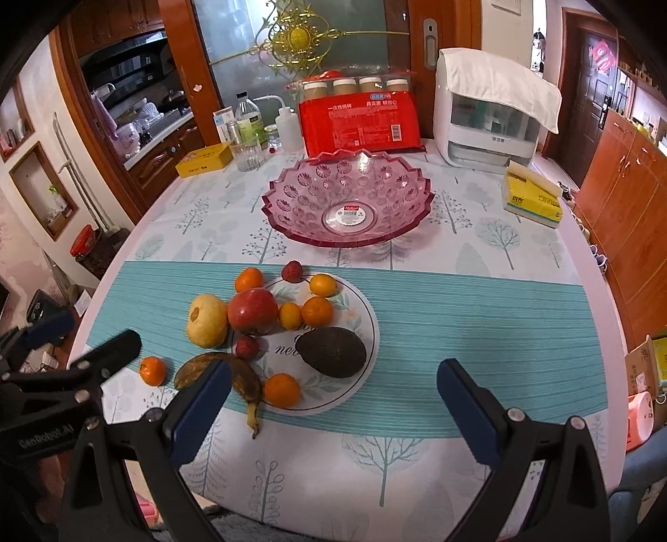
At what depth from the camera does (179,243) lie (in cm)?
46.8

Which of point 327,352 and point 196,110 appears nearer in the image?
point 327,352

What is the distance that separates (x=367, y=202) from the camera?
458mm

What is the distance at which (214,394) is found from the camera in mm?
92

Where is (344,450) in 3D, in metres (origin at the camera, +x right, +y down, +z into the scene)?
(0.011, 0.180, 0.240)

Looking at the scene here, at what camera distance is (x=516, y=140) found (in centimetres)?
39.6

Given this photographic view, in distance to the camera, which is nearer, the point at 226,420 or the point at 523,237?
the point at 226,420

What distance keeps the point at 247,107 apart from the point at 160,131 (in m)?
1.236

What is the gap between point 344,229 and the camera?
0.422 metres

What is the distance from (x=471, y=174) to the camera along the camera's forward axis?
1.632ft

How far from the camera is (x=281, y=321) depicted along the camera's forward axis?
0.317 meters

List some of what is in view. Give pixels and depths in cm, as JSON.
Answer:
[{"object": "brown banana", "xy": [242, 375], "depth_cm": 27.3}, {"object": "tissue pack", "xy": [532, 196], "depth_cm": 36.8}, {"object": "yellow pear", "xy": [207, 320], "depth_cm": 28.7}, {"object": "loose orange", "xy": [152, 370], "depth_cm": 27.9}, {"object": "white plate", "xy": [363, 309], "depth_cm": 33.8}, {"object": "avocado", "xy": [332, 351], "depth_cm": 26.3}]

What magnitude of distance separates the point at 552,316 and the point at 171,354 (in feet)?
1.949

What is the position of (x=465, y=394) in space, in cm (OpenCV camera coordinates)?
(5.1, 4.2, 8.3)

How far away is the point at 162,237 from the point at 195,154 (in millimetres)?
352

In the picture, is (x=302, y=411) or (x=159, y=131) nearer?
(x=302, y=411)

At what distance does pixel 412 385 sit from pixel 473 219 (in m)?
0.328

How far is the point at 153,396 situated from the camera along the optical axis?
11.27 inches
